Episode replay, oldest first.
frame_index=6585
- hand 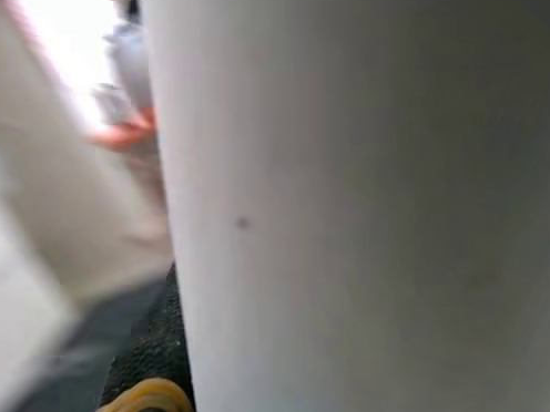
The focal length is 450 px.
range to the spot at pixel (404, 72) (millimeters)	40
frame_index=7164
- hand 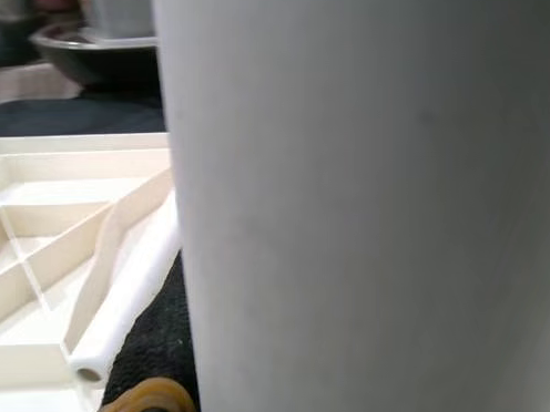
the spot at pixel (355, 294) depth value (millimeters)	51
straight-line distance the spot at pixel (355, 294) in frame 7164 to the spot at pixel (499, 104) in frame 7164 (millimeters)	25
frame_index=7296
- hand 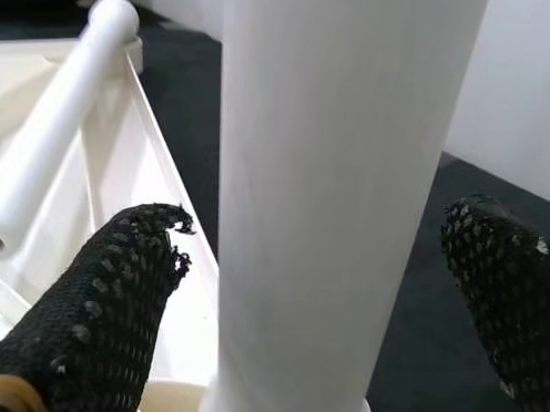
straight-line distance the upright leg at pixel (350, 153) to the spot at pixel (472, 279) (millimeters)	40
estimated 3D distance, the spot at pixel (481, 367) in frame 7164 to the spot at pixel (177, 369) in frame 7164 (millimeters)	41
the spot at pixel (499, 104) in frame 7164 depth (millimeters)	42
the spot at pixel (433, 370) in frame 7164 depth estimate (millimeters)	55
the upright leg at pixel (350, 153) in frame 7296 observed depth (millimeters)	68
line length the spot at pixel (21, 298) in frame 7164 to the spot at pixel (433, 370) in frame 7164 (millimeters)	266
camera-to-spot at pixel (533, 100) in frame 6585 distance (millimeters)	41
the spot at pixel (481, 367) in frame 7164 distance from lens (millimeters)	55
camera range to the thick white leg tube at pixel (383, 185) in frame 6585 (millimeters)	45
